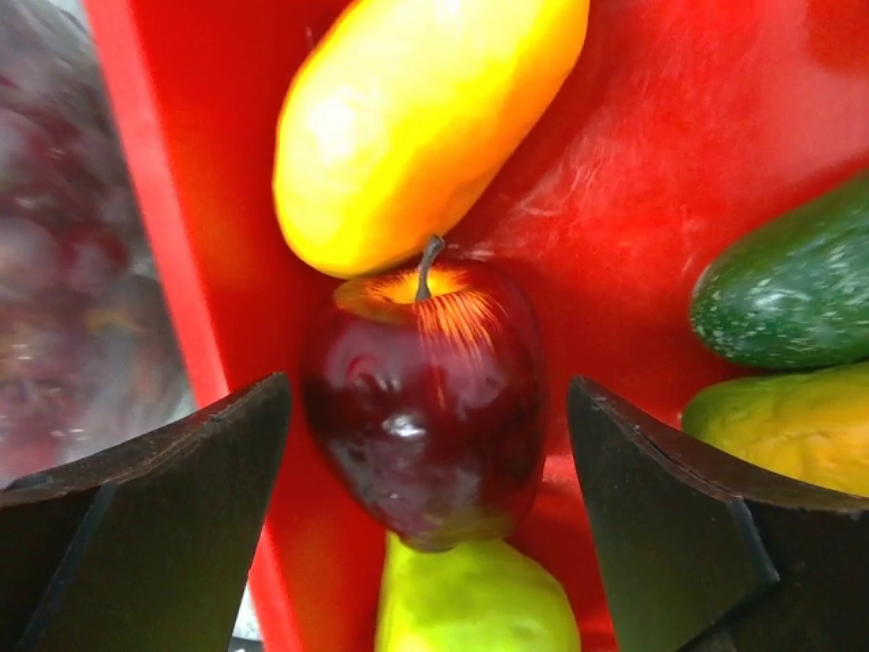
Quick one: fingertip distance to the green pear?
7.1 cm
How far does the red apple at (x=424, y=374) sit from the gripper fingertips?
2.2 cm
